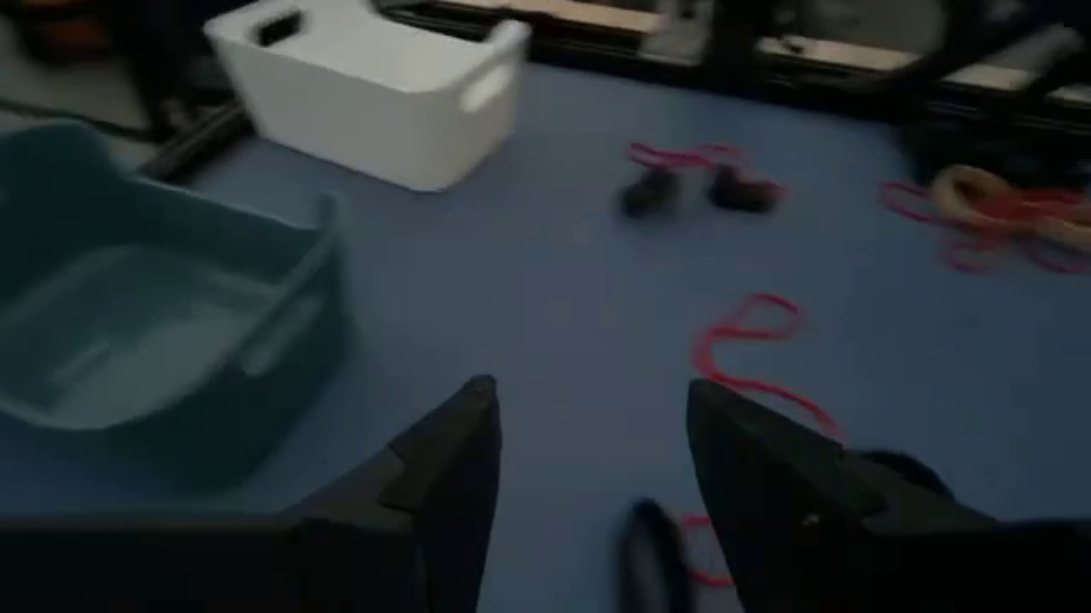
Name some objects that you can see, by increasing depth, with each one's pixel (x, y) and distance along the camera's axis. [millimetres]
1. small black object: [646, 528]; 231 mm
2. teal plastic basket: [181, 329]; 301 mm
3. white plastic basket: [345, 84]; 347 mm
4. red cord: [975, 252]; 380 mm
5. small black object: [655, 189]; 384 mm
6. small black object: [728, 189]; 392 mm

